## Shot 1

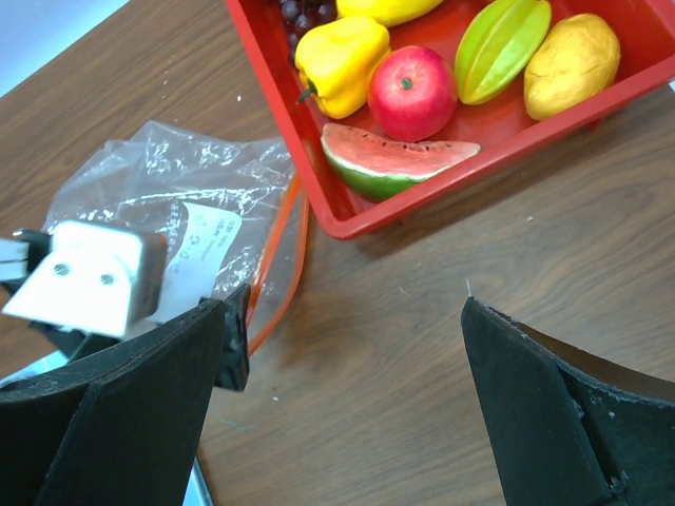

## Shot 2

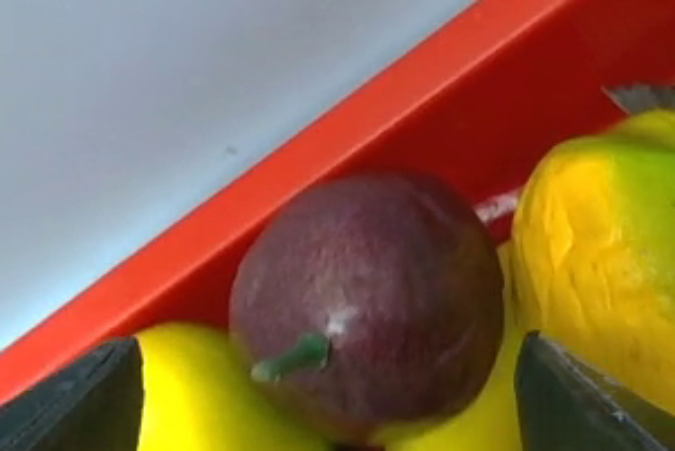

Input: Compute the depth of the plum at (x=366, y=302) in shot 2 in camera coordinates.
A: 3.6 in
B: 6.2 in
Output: B
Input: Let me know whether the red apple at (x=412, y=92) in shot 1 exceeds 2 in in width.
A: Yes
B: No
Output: A
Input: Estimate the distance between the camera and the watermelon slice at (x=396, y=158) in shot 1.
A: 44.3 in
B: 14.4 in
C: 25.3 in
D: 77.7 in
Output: B
